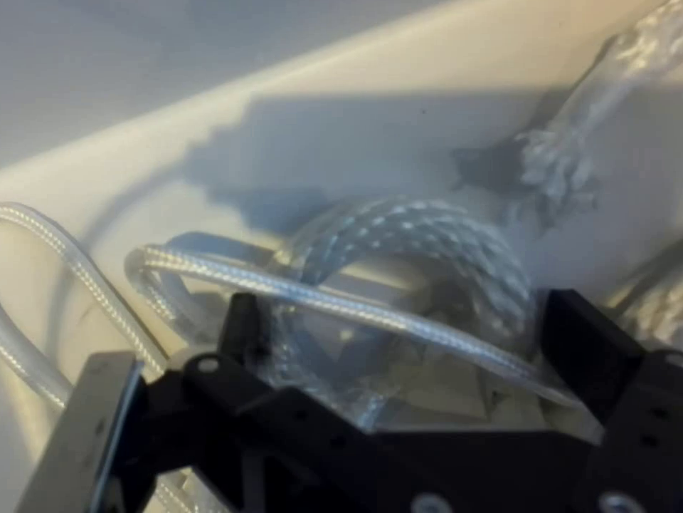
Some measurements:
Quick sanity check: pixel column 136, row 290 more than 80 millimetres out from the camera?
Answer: Yes.
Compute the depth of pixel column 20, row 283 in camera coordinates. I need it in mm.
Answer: ~171 millimetres.
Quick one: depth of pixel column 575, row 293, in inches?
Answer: ~6.0 inches.
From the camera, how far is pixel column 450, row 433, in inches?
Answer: ~3.8 inches.
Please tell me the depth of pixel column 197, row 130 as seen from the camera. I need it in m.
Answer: ~0.159 metres.
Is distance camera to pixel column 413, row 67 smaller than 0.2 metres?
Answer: Yes.
